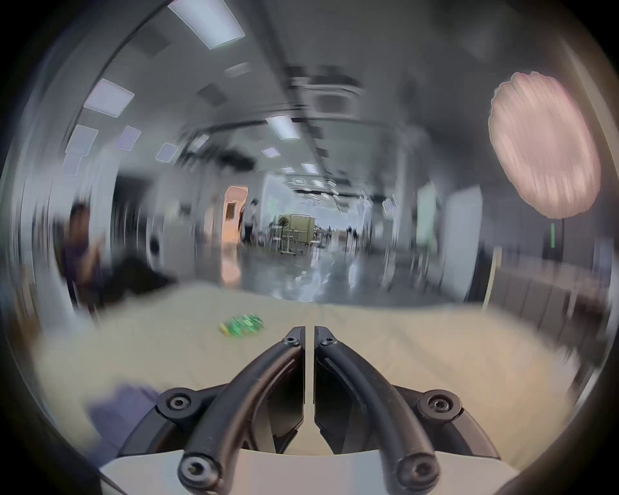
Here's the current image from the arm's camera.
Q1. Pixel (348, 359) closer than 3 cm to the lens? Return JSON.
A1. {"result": false}

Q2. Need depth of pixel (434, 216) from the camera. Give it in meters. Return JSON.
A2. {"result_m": 3.298}

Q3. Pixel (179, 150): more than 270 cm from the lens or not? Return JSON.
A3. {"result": true}

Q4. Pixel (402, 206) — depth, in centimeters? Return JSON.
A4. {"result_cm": 537.0}

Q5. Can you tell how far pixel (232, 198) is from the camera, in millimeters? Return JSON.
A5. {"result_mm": 6568}

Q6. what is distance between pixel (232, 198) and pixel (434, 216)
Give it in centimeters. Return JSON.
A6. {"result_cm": 663.9}

